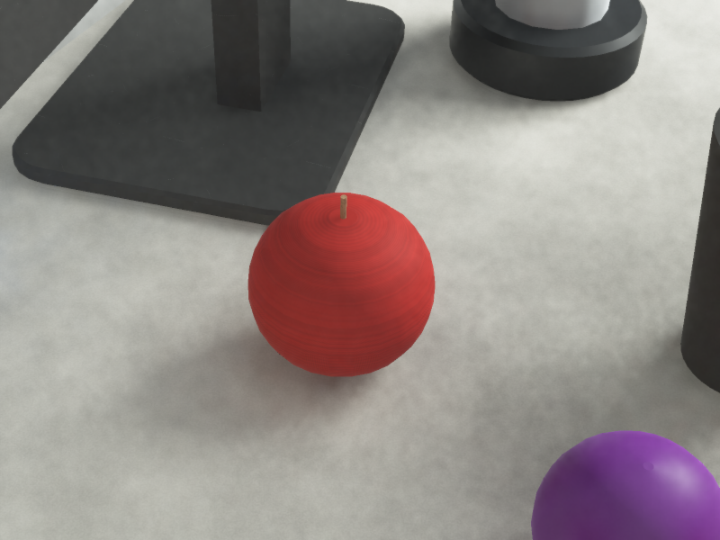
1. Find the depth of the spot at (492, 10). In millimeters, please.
663
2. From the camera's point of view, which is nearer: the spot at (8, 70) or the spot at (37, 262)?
spot at (8, 70)
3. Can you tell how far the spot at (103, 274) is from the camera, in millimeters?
533
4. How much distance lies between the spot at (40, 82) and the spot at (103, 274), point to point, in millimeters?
175
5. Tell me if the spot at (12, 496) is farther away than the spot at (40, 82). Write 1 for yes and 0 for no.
0
